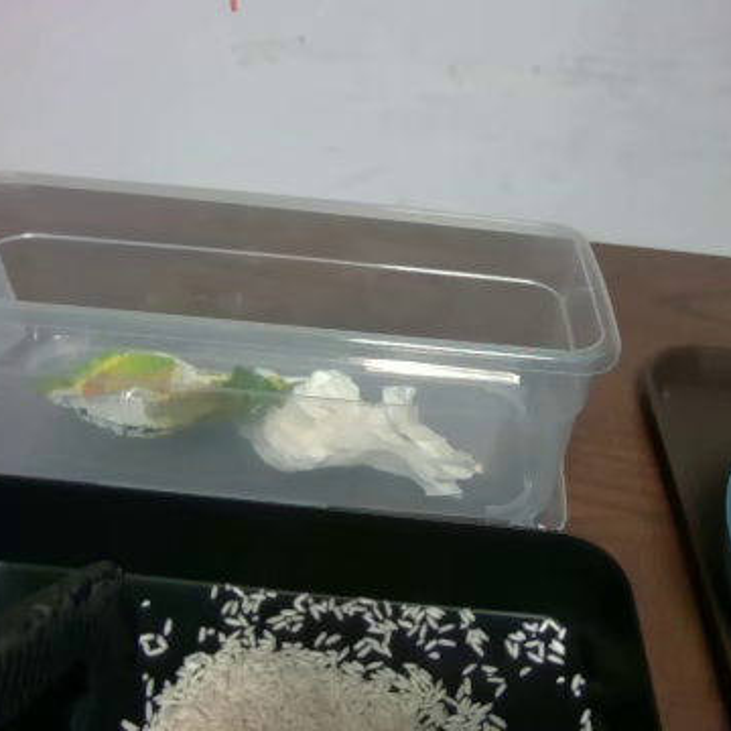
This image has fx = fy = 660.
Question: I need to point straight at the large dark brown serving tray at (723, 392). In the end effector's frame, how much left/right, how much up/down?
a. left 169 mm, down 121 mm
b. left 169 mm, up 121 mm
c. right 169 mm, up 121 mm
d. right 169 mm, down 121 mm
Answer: d

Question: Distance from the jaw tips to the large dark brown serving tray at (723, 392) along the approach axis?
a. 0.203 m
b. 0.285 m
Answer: b

